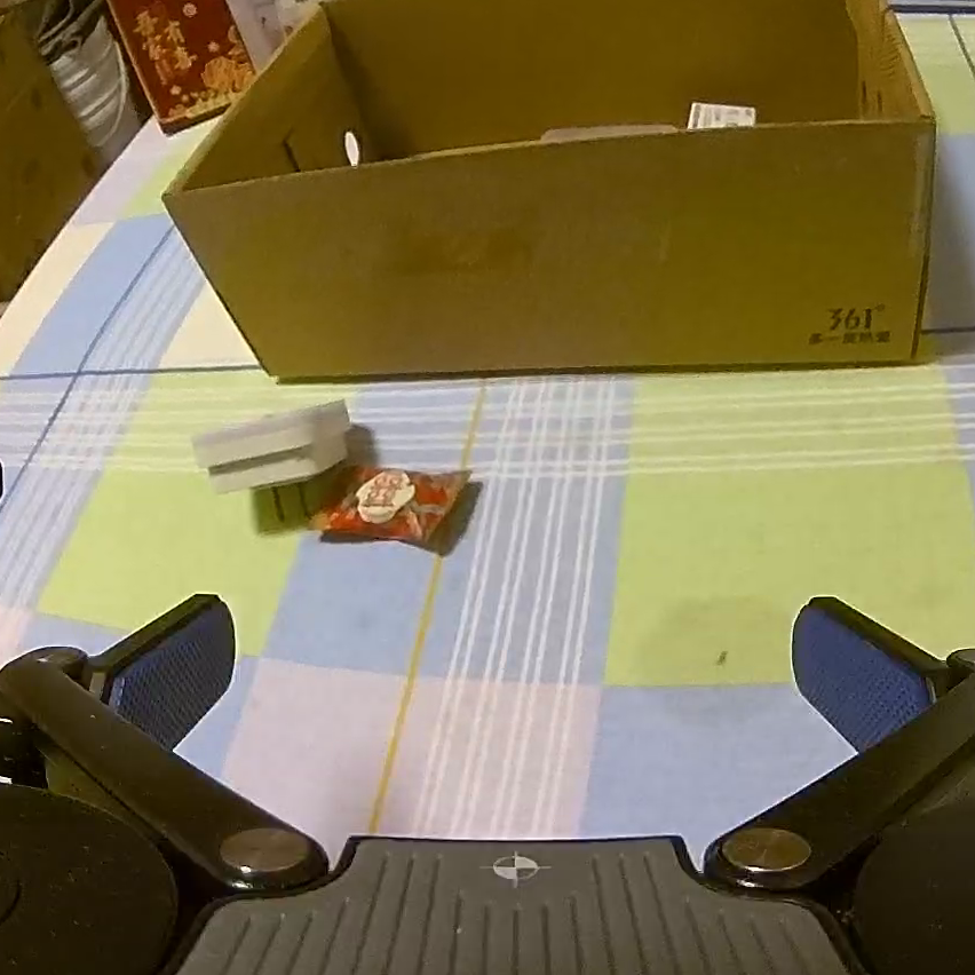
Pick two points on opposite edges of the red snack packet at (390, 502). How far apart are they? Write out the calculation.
Actual size: about 3.1 cm
Opposite edges: (388, 539), (392, 469)
Apparent size = sqrt((392 - 388)^2 + (539 - 469)^2) = 70 px
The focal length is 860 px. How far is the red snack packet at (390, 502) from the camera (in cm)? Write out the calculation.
Distance from the camera = focal length * actual size / apparent size = 860 * 3.1 / 70 = 38.1 cm
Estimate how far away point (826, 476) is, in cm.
33.4
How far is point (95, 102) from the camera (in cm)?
143.5
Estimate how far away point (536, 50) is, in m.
0.494
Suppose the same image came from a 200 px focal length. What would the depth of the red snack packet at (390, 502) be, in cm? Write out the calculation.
Distance from the camera = focal length * actual size / apparent size = 200 * 3.1 / 70 = 8.9 cm
